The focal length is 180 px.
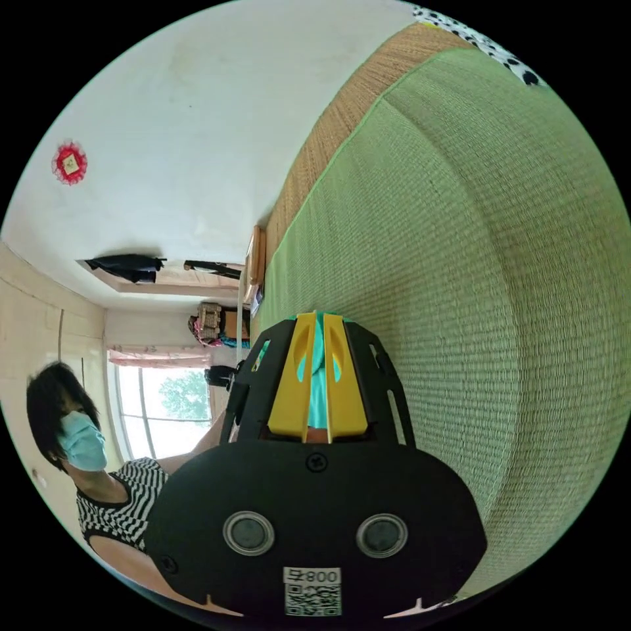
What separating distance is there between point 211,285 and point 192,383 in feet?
7.035

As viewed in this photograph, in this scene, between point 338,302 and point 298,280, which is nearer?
point 338,302

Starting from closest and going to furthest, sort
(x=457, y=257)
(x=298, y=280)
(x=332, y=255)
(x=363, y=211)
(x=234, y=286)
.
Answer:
(x=457, y=257) → (x=363, y=211) → (x=332, y=255) → (x=298, y=280) → (x=234, y=286)

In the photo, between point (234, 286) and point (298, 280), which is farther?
point (234, 286)

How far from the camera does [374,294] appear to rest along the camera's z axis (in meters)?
0.249

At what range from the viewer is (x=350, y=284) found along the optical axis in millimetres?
302

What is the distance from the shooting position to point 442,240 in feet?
0.511

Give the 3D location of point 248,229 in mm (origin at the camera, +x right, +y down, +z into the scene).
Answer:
(-439, -556, 1026)

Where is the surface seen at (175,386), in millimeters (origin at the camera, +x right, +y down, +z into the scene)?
(-2786, 1314, 2816)

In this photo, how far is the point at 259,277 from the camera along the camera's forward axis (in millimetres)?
922

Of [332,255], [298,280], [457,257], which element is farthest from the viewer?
[298,280]

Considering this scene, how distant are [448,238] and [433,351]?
0.379ft

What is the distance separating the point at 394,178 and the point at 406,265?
0.442 ft

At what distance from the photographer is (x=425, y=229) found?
0.173m

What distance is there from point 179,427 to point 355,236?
445.5 cm

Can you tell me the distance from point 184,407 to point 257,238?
372.0cm

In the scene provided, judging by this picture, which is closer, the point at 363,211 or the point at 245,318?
the point at 363,211

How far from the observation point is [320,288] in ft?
1.291

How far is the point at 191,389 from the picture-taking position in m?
2.957

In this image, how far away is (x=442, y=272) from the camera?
0.158 metres

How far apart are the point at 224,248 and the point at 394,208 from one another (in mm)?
1326

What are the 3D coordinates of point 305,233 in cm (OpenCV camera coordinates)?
(-3.4, -23.2, 46.7)

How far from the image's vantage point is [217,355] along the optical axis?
311.2cm
